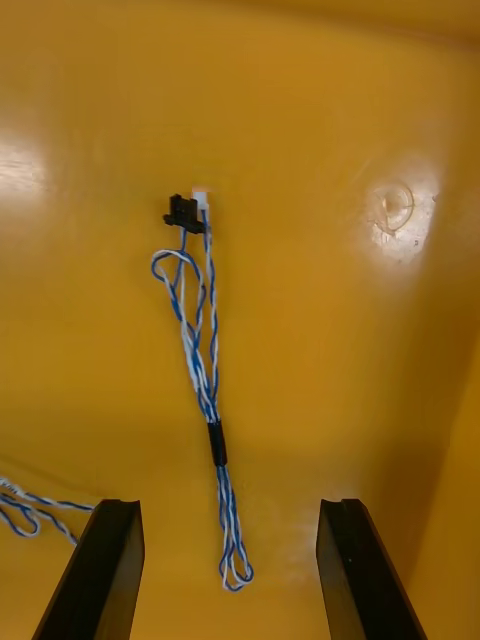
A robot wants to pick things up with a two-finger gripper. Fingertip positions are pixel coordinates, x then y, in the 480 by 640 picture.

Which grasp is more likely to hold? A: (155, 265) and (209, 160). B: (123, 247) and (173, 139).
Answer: A

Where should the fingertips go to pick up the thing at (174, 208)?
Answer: [[156, 269], [217, 160]]

